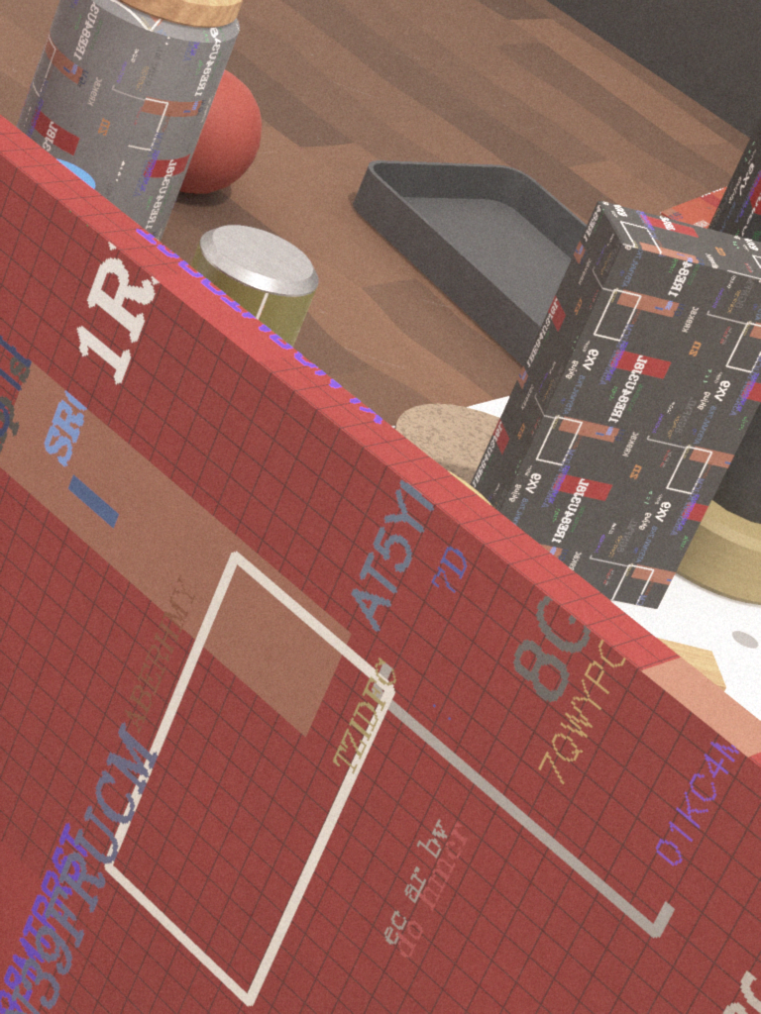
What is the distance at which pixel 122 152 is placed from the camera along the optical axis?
4.785ft

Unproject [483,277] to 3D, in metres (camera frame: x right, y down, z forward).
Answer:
(0.055, -0.123, 1.598)

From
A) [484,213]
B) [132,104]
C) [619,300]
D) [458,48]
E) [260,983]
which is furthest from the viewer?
[458,48]

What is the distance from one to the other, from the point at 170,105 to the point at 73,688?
54.7 cm

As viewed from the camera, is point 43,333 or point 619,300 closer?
point 43,333

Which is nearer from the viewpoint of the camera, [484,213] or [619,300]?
[619,300]

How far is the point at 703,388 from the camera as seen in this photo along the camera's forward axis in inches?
52.64

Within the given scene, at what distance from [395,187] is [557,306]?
379 mm

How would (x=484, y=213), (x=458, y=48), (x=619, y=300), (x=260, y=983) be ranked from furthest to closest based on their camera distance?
(x=458, y=48) > (x=484, y=213) > (x=619, y=300) > (x=260, y=983)

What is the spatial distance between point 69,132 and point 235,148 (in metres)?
0.144

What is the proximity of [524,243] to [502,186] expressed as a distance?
5.1 centimetres

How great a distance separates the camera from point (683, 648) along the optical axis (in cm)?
132.0

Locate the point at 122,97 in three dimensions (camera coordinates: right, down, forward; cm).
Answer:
(-12.5, -19.9, 144.3)

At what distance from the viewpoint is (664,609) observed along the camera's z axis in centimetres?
140.6

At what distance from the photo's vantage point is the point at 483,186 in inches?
68.57

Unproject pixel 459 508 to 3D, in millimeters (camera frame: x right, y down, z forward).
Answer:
(23, 0, 863)

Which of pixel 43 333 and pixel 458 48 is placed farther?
pixel 458 48

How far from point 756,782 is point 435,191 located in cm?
95.5

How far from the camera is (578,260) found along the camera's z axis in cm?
132.6

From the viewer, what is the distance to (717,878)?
816 millimetres

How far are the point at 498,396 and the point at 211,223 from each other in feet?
0.610

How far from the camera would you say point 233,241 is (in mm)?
1251

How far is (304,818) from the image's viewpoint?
0.912 meters
